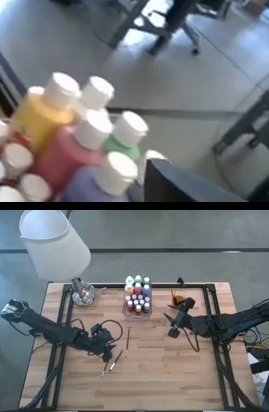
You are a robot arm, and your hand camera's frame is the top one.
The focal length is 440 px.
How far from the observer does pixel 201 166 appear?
2830mm

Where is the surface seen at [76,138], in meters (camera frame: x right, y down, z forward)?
(-0.050, 0.032, 0.374)

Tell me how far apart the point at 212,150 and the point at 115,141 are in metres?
2.76

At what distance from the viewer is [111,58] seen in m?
3.37

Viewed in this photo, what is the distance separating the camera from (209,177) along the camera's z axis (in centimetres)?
277.8

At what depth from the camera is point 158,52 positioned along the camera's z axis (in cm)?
405.3

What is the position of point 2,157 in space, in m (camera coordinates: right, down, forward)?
(-0.118, 0.050, 0.376)

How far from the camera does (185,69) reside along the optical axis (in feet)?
13.58

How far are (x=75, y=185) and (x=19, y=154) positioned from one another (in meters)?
0.07

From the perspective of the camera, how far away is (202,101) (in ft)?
12.32

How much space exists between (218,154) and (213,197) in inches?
122.06

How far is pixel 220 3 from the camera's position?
3928 mm

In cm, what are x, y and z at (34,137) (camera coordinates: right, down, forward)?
(-9.2, 3.3, 39.1)

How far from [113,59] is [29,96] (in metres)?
2.98

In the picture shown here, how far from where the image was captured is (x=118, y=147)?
405mm

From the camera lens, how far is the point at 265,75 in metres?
4.84
